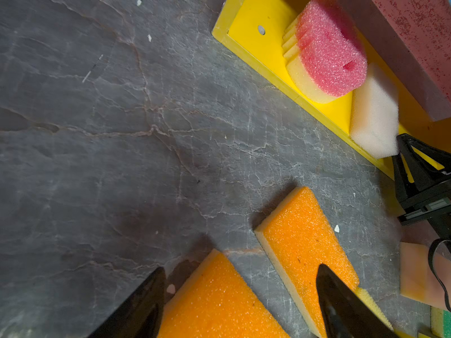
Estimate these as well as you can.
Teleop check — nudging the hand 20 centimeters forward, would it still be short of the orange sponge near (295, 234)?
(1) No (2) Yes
(1)
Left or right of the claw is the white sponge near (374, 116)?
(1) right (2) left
(1)
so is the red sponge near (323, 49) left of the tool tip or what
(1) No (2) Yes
(1)
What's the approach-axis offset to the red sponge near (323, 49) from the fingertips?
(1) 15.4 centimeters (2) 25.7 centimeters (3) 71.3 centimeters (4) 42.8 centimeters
(1)
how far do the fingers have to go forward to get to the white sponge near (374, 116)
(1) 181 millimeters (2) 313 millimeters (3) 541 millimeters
(1)
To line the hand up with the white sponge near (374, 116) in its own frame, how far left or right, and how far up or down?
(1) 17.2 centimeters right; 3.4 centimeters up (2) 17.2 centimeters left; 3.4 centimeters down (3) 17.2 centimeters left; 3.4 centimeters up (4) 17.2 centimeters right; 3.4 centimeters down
(1)
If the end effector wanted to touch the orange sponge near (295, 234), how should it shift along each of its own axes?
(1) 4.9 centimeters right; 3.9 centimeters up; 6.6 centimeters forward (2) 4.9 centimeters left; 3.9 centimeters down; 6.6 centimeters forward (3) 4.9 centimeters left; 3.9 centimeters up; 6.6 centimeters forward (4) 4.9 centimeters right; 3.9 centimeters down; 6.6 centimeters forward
(4)
